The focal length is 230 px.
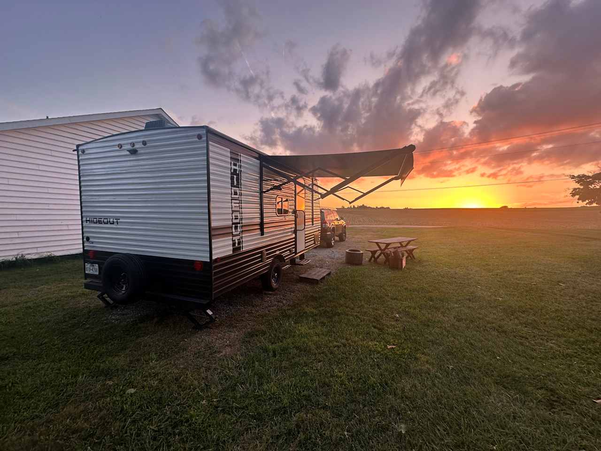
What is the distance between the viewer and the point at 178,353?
11.6 ft

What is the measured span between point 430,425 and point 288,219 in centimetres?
534

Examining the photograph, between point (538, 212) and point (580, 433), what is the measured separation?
54587mm

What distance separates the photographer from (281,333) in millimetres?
4035

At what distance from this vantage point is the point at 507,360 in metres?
3.30

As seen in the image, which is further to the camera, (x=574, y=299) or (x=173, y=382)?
(x=574, y=299)

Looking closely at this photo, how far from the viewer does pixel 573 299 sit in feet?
18.0

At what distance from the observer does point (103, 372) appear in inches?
121

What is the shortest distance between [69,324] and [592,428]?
24.0ft

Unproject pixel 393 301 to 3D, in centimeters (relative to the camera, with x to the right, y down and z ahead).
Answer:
(215, 177, 542)

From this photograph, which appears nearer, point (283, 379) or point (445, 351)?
point (283, 379)

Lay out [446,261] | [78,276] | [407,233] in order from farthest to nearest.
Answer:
1. [407,233]
2. [446,261]
3. [78,276]

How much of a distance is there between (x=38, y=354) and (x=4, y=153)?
28.9 ft

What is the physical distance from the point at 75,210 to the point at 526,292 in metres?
15.9

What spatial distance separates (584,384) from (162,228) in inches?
247

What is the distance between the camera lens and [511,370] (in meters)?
3.09

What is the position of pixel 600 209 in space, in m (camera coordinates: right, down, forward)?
(47.15, -2.47, 36.81)

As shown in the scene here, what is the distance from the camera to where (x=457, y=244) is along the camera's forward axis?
1381 centimetres

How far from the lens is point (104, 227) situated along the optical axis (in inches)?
181

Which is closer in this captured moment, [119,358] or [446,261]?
[119,358]

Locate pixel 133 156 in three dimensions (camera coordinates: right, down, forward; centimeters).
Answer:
(-299, -123, 419)

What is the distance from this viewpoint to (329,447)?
2105 mm

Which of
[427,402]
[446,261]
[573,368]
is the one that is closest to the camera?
[427,402]
